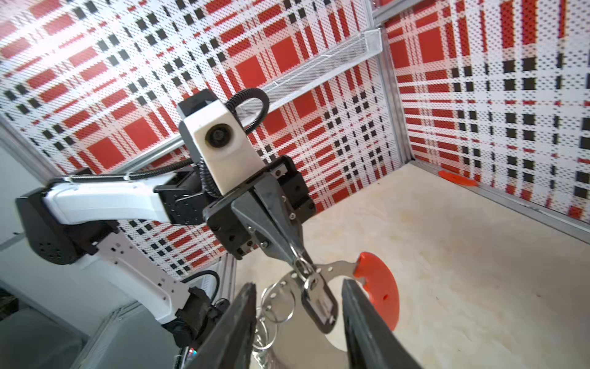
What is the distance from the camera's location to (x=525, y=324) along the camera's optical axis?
309 mm

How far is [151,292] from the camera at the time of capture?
0.397m

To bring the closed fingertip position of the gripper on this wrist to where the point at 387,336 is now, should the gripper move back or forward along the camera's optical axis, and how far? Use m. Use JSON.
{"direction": "back", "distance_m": 0.031}

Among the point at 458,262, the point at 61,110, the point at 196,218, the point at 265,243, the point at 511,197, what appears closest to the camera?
the point at 265,243

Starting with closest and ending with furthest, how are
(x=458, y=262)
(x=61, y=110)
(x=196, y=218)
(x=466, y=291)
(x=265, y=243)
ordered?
(x=265, y=243)
(x=196, y=218)
(x=466, y=291)
(x=458, y=262)
(x=61, y=110)

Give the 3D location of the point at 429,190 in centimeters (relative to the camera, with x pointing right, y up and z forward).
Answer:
(38.6, -2.7, 60.8)

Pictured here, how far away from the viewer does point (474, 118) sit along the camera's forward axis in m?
0.510

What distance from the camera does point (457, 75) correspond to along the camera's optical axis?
495mm

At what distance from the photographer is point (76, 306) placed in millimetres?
796

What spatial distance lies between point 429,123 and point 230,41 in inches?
25.31

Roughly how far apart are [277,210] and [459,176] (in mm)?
679

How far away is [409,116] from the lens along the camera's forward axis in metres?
0.719

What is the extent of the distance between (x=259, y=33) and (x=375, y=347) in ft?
2.308

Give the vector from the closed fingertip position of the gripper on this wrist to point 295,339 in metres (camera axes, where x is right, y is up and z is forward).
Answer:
(-0.001, -0.051, 0.047)

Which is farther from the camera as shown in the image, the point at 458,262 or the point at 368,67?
the point at 368,67

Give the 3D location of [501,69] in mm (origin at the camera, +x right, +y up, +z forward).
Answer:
(403, 206, 409)

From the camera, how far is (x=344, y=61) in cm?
60.9

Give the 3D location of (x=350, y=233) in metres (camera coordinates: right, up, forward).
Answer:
(0.153, -0.147, 0.608)

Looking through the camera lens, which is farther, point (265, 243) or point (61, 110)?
point (61, 110)

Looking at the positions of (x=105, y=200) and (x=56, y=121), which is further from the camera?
(x=56, y=121)

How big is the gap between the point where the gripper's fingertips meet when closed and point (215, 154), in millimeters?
114

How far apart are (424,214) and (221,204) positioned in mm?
545

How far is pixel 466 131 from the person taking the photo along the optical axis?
0.546 metres

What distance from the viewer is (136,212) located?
30.7 centimetres

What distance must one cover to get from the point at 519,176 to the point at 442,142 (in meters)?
0.204

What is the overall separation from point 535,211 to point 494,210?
0.071 meters

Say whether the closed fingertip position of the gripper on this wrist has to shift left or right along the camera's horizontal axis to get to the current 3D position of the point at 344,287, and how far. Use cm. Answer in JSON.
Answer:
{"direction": "right", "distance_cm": 2.1}
